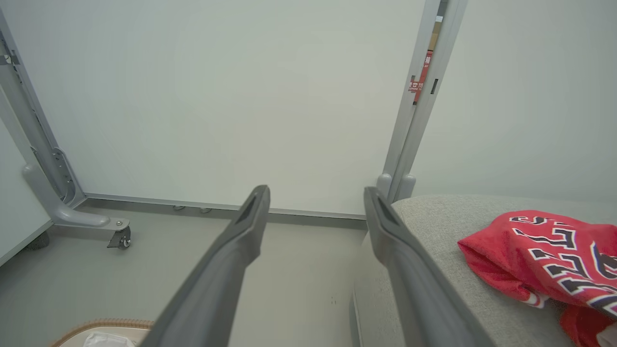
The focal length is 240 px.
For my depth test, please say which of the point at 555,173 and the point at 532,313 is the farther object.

The point at 555,173

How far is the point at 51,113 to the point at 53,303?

489 millimeters

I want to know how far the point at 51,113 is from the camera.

612 millimeters

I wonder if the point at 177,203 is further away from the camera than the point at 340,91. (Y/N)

Y

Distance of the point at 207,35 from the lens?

516 millimeters

